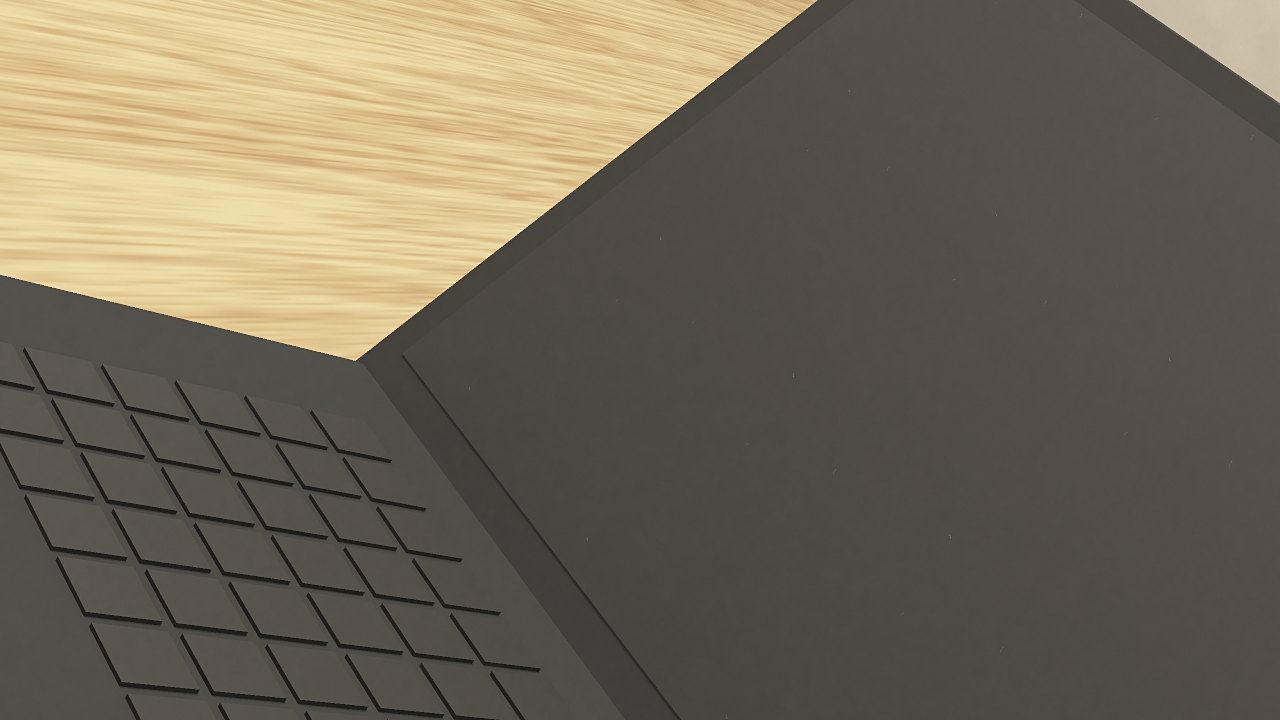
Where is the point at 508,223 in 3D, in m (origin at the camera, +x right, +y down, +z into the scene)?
(-0.048, -0.050, 0.768)

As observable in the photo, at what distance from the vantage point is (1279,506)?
0.425m

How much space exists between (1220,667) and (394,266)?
12.89 inches

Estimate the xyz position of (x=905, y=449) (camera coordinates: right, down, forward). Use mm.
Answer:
(59, 20, 467)

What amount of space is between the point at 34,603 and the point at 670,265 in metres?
0.203

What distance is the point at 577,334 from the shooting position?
524mm

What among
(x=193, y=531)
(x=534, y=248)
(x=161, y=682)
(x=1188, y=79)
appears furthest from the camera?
(x=534, y=248)

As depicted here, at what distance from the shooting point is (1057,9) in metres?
0.524

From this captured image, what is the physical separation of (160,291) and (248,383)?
0.063m

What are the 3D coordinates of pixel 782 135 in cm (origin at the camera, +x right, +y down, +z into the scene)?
(3.6, -5.7, 53.6)

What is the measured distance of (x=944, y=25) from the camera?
0.536 meters

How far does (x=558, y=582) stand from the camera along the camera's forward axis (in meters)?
0.483

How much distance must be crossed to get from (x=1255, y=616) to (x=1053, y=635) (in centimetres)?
4.0

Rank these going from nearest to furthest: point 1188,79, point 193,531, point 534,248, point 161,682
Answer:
point 161,682
point 193,531
point 1188,79
point 534,248

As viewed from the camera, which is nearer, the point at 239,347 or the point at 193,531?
the point at 193,531

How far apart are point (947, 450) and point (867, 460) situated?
0.018 meters

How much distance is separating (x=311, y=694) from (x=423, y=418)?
14.3 cm

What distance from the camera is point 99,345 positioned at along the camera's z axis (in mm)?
473

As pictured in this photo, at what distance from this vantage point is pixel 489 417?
0.519 m

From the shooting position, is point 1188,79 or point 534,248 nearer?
point 1188,79

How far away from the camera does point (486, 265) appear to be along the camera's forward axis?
0.550 meters

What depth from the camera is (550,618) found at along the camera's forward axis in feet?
1.570

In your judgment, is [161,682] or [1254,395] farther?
[1254,395]
